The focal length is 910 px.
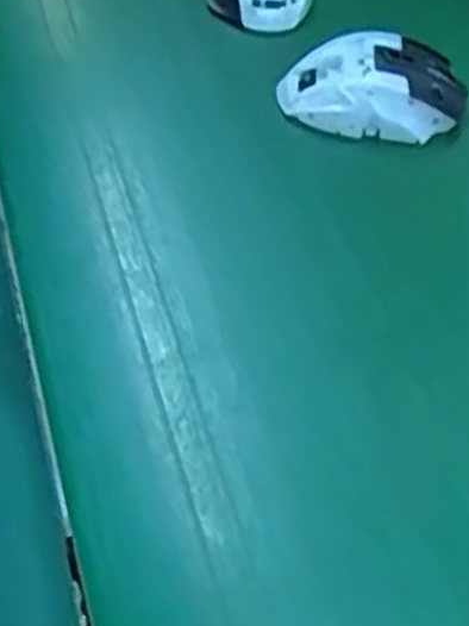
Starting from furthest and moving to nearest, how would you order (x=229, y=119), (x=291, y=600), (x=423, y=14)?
(x=423, y=14), (x=229, y=119), (x=291, y=600)

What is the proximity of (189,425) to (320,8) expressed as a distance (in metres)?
0.345

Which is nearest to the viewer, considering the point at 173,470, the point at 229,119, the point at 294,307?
the point at 173,470

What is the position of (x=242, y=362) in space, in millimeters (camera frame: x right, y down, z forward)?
(4, 25, 455)

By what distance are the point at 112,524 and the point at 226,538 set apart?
0.051 metres

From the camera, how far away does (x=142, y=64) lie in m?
0.619

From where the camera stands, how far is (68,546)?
0.396 metres

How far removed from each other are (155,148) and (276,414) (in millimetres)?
209

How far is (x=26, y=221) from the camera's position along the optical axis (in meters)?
0.524

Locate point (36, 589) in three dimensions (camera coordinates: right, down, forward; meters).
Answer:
(-0.081, 0.115, 0.381)

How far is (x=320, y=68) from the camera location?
563mm

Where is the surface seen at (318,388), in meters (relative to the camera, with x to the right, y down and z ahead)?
(0.042, 0.037, 0.446)

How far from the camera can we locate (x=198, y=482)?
1.338 ft

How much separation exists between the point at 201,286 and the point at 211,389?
0.236 ft

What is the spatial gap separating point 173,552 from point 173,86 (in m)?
0.330

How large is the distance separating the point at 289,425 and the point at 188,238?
14.0cm

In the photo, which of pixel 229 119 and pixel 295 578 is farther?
pixel 229 119

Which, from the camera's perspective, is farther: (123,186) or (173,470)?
(123,186)

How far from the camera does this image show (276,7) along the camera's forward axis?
2.061ft

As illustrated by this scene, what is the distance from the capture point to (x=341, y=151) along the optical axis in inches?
22.22

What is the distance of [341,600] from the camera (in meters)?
0.372

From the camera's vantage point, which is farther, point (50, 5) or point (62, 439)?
point (50, 5)

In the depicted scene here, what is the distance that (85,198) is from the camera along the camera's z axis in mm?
523
